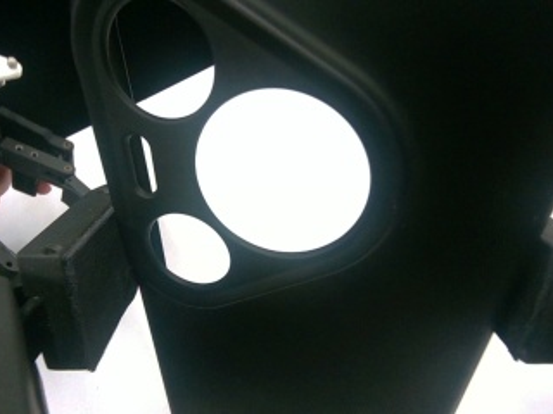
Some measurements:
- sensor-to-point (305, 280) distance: 3.2 in.
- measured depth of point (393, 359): 3.5 in.
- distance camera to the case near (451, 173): 2.6 in.
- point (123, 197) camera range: 3.1 in.
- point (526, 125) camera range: 2.4 in.
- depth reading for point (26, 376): 2.0 in.
